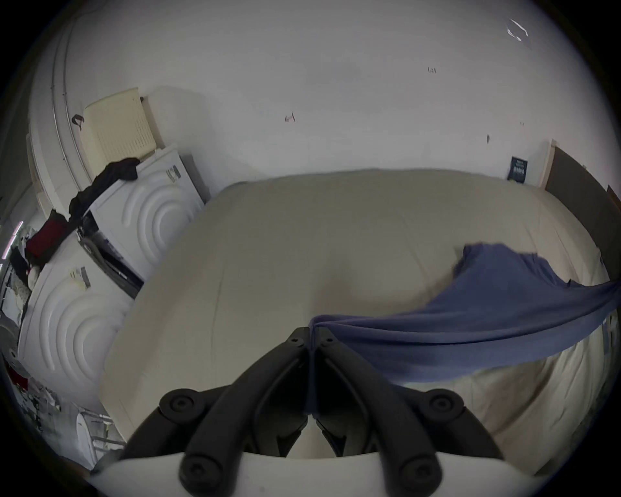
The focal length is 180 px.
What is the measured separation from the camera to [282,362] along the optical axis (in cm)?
7.2

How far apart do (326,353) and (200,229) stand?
0.682 metres

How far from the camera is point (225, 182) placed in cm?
96.5

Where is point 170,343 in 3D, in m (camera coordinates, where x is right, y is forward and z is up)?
(-0.314, 0.299, -0.212)

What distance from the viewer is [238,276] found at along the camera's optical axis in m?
0.403

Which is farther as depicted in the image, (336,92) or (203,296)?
(336,92)

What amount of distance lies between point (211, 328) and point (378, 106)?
929 millimetres

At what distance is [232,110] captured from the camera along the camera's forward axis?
2.159 ft

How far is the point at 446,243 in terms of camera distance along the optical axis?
35.4 cm

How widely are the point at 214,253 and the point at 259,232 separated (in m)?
0.148

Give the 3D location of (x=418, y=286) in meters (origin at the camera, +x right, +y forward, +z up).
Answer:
(0.201, 0.301, -0.069)

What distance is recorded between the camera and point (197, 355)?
27.7 cm

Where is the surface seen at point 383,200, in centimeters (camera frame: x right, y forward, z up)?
(22.2, 52.0, 14.9)

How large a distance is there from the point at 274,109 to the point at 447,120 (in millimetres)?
772

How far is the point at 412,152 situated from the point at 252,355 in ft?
3.078

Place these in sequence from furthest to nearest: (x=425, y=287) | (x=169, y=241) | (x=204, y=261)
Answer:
(x=169, y=241)
(x=204, y=261)
(x=425, y=287)

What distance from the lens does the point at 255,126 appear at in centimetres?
71.4

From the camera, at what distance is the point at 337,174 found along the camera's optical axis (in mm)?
717

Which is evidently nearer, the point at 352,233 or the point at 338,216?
the point at 352,233

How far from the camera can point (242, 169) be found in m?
0.893

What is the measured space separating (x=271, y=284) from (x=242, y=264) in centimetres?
10.9

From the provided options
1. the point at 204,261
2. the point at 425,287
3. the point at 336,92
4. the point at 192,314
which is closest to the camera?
the point at 425,287

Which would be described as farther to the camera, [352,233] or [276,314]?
[352,233]
